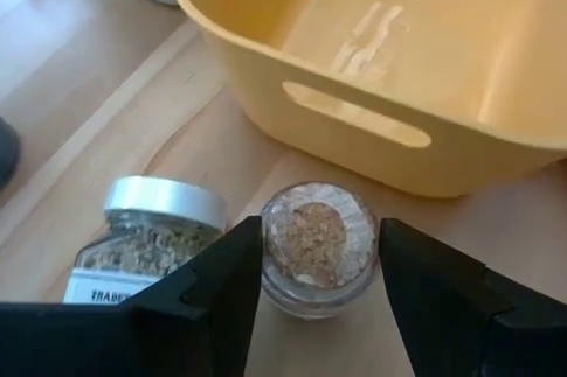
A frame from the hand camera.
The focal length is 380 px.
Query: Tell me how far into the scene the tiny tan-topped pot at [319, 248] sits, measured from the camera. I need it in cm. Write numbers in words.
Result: Ten centimetres.
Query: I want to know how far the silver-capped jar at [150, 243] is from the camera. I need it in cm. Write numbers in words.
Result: Twelve centimetres.
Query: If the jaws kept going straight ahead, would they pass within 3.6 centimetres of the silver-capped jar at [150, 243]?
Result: No.
